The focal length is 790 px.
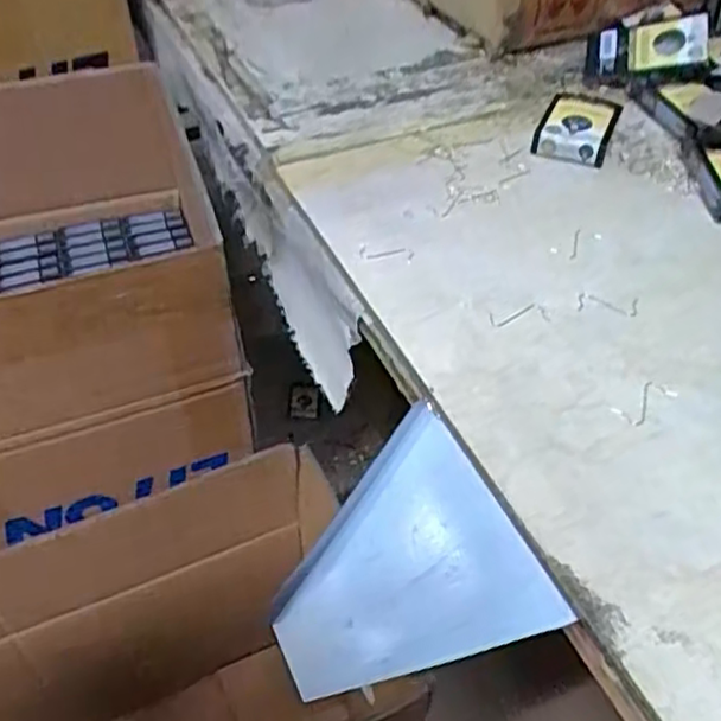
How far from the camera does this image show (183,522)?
2.538ft

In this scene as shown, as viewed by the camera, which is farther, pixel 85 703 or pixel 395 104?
pixel 85 703

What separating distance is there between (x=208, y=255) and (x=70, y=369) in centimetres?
14.5

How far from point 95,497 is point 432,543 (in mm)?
431

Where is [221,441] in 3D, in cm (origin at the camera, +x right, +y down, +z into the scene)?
(-13.2, 7.7, 74.5)

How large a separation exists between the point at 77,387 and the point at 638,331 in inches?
16.74

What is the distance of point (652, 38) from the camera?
0.664m

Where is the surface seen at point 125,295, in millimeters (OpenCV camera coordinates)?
(-175, -48, 587)

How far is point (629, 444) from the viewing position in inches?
16.37

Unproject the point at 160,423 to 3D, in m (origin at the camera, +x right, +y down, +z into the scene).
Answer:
(-0.178, 0.056, 0.700)

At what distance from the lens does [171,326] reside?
62.9cm

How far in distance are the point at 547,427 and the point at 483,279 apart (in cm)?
12.1

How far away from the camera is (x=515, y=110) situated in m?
0.657

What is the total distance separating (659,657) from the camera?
33.7cm

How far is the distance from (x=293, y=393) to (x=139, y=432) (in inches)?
5.56

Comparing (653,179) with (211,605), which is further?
(211,605)

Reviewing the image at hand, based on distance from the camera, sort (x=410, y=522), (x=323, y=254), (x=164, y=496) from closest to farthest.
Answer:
(x=410, y=522), (x=323, y=254), (x=164, y=496)

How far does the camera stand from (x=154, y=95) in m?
0.766

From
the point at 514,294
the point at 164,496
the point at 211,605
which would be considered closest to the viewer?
the point at 514,294

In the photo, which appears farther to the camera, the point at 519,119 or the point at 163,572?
the point at 163,572

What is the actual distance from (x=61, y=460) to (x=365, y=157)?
0.365 meters

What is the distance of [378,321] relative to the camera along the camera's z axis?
1.609 feet

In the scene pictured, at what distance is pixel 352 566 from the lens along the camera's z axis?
433 mm
